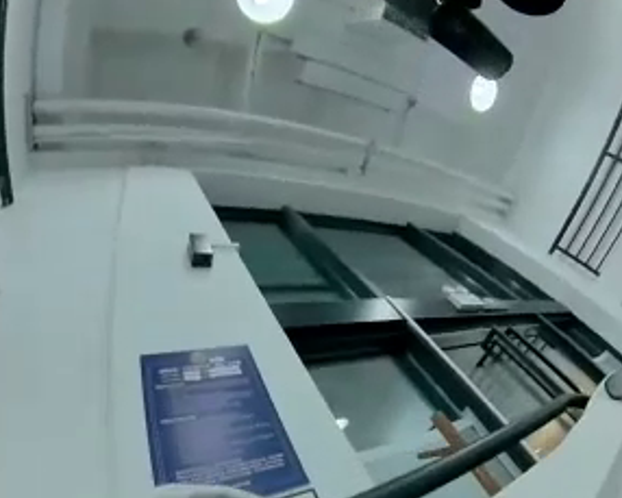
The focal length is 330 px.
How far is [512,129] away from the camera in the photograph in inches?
194.42

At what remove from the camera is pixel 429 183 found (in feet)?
14.823

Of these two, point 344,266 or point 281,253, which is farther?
point 281,253

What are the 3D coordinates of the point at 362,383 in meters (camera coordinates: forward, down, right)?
(1.496, 0.646, 0.254)

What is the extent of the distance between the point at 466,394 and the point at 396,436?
44.9cm

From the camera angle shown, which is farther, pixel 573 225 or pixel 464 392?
pixel 573 225

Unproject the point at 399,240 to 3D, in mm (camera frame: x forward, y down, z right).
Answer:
(4091, -132, 1076)

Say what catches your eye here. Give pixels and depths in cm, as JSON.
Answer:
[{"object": "dark bar", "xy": [475, 453], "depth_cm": 24.9}]

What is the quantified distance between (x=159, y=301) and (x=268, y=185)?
2401 mm

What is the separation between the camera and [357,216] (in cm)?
393.6

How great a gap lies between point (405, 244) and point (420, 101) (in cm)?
187.1

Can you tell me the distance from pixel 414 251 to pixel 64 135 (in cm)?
364.0

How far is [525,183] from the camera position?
503.6 cm

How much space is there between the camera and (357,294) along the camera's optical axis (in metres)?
2.209

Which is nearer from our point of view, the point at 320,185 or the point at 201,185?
the point at 201,185

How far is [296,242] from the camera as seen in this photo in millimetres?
3071

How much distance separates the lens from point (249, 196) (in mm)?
3258

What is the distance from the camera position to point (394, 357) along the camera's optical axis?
1.760 metres
